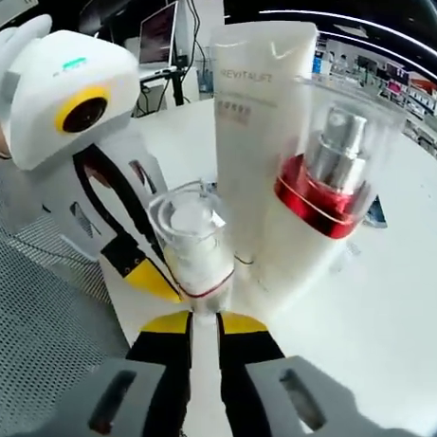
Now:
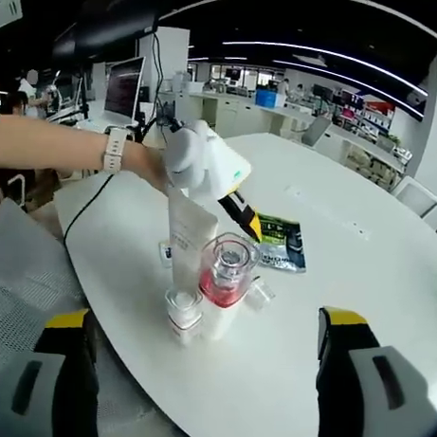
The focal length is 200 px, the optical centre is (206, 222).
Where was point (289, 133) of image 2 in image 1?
hidden
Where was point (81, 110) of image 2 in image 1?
hidden
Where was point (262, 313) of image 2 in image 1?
[341, 278]
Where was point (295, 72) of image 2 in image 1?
[337, 43]
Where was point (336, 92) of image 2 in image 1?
[381, 66]
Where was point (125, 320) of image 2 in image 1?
hidden
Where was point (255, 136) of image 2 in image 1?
hidden
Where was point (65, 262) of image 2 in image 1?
hidden
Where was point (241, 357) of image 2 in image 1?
[311, 346]
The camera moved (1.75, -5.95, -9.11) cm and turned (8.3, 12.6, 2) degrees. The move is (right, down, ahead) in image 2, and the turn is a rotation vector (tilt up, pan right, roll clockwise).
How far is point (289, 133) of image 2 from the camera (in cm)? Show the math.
In image 1: hidden, so can't triangulate
Depth by eye ≈ 252.6 cm
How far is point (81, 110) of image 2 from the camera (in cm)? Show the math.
In image 1: hidden, so can't triangulate
Depth by eye ≈ 109.8 cm
